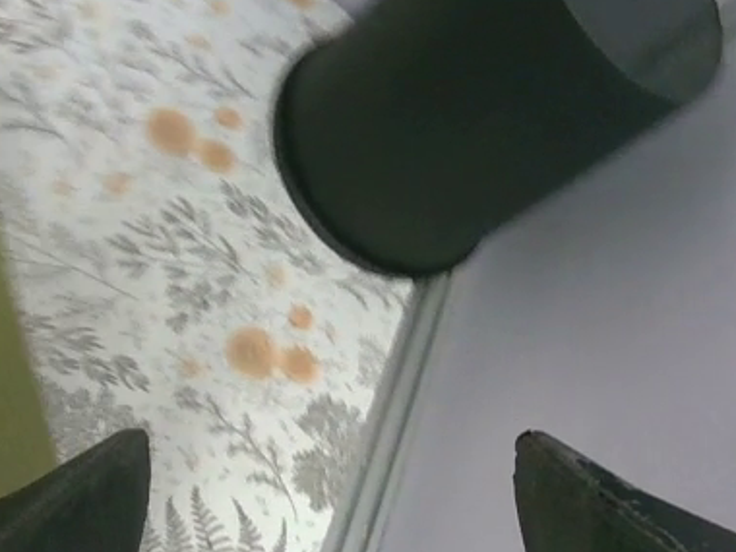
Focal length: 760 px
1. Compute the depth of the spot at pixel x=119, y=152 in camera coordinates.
Approx. 55.9 centimetres
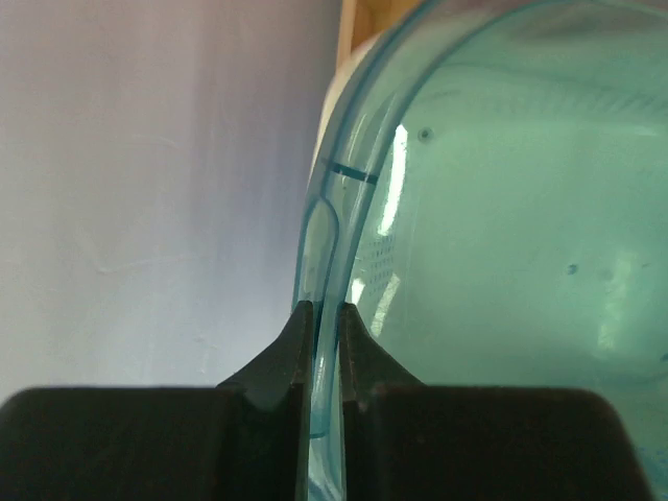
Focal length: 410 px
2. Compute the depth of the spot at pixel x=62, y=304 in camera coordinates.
Approx. 22.9 centimetres
